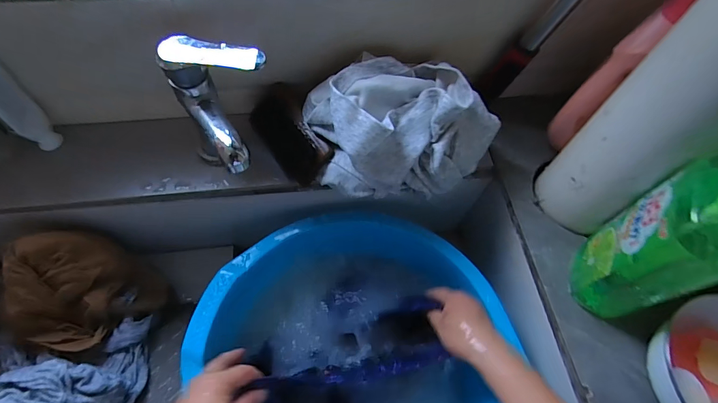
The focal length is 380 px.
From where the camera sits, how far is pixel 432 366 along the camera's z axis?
48.3cm

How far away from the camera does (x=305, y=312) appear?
532mm

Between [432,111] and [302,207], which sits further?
[302,207]

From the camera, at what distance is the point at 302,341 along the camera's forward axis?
0.515m

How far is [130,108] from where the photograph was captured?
1.701 feet

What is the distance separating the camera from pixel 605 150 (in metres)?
0.392

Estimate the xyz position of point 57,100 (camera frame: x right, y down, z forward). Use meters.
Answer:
(-0.365, -0.122, 0.461)

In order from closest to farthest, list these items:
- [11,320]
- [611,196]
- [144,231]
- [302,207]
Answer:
1. [611,196]
2. [11,320]
3. [144,231]
4. [302,207]

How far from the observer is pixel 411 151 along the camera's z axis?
0.433 m

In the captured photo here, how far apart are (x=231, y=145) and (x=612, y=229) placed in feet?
1.311

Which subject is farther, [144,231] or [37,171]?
[144,231]

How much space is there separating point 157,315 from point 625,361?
0.593 metres

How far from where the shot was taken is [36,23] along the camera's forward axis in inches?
16.21

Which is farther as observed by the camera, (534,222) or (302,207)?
(302,207)

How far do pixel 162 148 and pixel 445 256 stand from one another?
405 mm

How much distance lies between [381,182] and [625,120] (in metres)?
0.248

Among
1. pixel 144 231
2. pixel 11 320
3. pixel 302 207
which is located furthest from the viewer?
pixel 302 207

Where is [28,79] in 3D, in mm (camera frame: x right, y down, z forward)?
(-374, -138, 430)

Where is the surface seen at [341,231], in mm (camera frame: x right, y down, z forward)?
(-25, 43, 556)

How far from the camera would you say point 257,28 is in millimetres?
452

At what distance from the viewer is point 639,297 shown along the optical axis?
39.2 centimetres

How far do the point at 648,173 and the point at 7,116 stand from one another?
2.254 feet
